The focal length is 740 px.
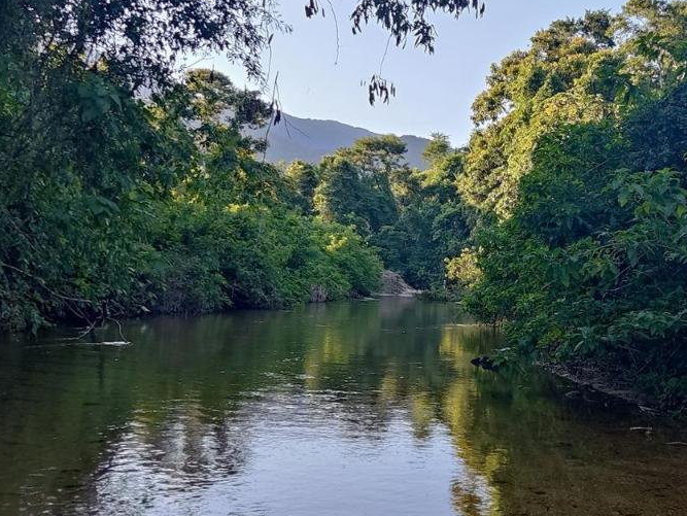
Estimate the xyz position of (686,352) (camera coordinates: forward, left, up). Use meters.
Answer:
(9.36, -4.60, -1.27)

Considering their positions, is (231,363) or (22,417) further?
(231,363)

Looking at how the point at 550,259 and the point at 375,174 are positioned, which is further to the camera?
the point at 375,174

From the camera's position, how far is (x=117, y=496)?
5.73m

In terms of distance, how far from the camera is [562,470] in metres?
6.57

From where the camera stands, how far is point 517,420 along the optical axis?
9.20m

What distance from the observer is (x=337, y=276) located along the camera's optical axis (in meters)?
46.4

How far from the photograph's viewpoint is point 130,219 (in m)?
9.59

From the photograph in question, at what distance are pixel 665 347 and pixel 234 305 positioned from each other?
24.8 meters

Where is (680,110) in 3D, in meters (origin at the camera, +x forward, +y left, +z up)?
(11.81, -5.59, 2.45)

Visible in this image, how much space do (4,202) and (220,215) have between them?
20.7 m

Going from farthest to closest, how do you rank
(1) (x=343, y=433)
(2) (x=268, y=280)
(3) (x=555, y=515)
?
(2) (x=268, y=280) → (1) (x=343, y=433) → (3) (x=555, y=515)

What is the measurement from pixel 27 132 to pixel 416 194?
61.0 meters

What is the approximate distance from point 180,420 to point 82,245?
2607mm

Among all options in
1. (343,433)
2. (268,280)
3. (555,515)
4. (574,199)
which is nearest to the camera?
(555,515)

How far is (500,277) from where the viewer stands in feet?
48.5

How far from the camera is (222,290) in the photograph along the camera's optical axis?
3130 cm

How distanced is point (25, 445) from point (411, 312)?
96.9 feet

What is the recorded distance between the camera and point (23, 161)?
27.4 feet

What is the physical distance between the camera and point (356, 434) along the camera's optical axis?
826 cm

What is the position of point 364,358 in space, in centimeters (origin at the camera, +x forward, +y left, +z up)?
(1585, -46, -219)

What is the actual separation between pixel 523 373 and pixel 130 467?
8631 mm
